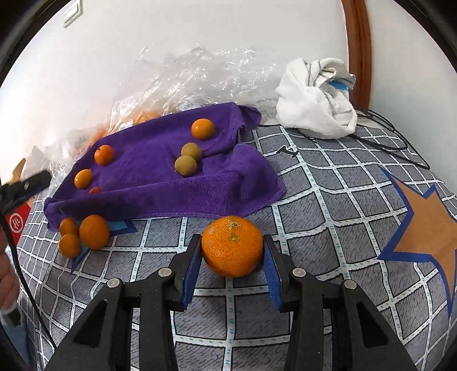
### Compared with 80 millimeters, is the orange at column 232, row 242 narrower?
yes

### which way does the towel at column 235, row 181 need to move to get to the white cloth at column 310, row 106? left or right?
right

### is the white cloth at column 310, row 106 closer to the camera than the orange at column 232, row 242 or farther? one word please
farther

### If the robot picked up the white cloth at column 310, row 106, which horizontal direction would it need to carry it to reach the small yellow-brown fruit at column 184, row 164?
left

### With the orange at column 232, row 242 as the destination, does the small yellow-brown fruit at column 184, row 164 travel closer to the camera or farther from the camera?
closer

